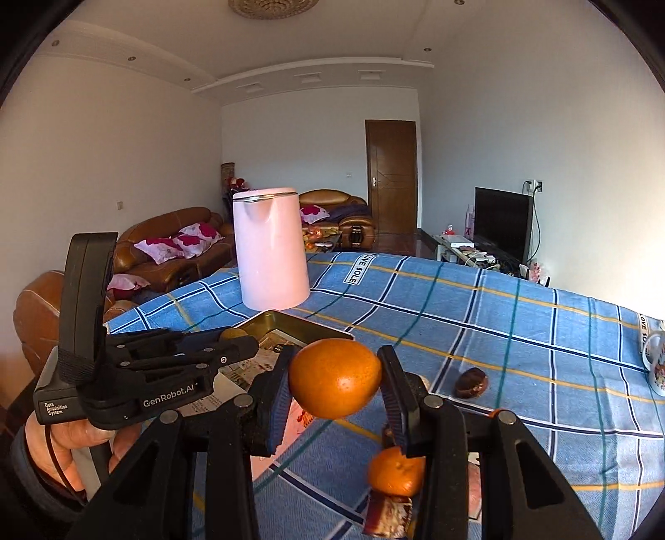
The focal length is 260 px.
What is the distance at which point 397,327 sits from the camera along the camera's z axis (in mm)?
382

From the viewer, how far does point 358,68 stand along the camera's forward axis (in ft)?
9.003

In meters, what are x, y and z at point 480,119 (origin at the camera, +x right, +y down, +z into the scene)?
(1.369, -1.575, 1.746)

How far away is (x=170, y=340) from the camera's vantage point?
18.0 centimetres

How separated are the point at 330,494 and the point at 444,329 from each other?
0.950 ft

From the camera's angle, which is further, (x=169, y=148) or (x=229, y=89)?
(x=229, y=89)

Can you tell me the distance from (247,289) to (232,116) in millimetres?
4707

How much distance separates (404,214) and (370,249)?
1.394 meters

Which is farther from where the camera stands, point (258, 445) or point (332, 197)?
point (332, 197)

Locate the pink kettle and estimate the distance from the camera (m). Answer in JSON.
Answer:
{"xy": [272, 249], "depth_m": 0.421}

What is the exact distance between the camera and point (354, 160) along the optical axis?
3934 mm

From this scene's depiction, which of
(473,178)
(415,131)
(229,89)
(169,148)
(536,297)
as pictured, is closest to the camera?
(536,297)

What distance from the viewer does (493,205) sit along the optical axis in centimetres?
157.9

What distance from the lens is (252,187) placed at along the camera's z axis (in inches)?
161.57

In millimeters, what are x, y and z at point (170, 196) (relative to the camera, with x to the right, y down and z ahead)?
(-2218, -1207, 2749)

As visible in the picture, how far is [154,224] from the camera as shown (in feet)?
7.365

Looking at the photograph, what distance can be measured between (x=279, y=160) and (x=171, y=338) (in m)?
4.414

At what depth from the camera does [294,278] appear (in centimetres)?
46.3
